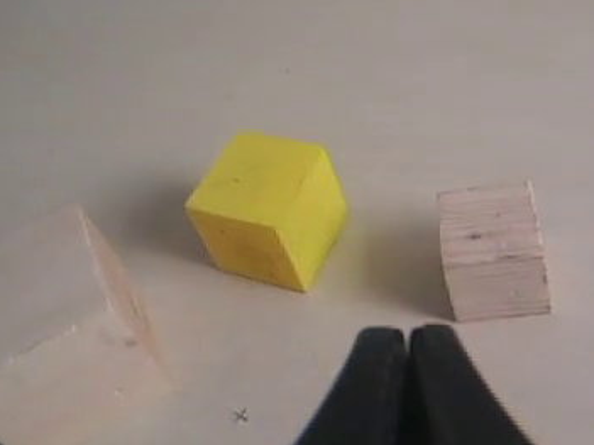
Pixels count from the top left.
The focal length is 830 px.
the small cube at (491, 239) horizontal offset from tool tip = Right by 4.8 centimetres
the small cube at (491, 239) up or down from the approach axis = Down
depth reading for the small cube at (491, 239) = 41.1 centimetres
